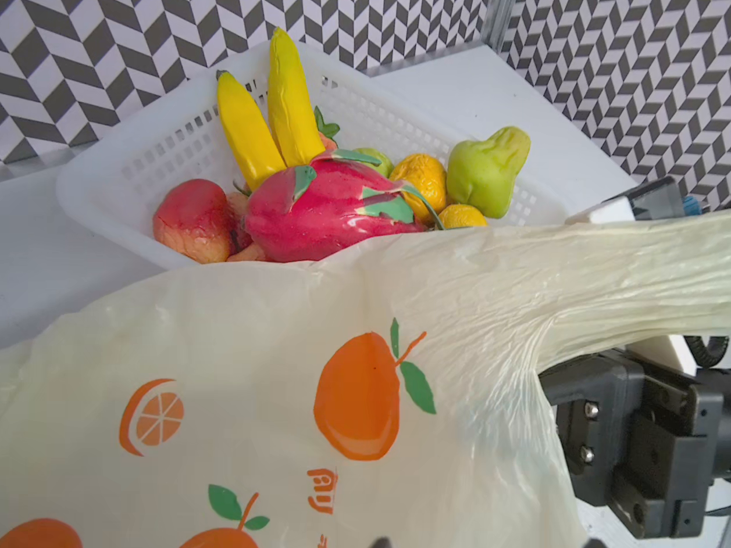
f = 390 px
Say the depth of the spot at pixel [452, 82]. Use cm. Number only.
66.2
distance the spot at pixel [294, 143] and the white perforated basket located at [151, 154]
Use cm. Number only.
10.3
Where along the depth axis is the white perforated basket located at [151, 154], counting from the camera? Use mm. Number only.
372
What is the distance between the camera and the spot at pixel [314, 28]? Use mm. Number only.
582
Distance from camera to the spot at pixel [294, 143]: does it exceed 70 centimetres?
no
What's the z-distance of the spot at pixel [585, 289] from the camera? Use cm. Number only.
12.6
